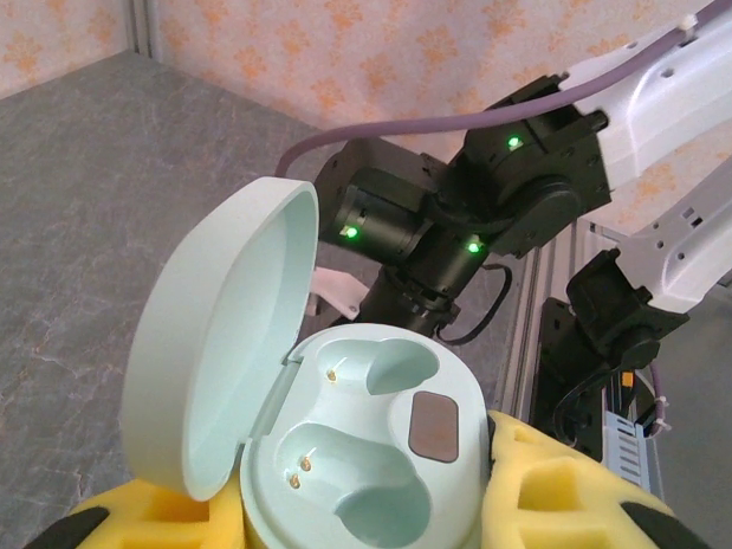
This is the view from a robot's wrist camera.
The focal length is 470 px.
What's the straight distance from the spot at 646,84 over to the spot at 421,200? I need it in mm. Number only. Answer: 129
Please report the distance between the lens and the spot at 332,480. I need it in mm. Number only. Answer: 74
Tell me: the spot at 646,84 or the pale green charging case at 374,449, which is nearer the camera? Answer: pale green charging case at 374,449
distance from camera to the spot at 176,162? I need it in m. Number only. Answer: 0.589
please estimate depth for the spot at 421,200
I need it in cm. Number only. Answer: 27.7
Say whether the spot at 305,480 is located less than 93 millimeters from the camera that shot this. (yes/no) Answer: yes
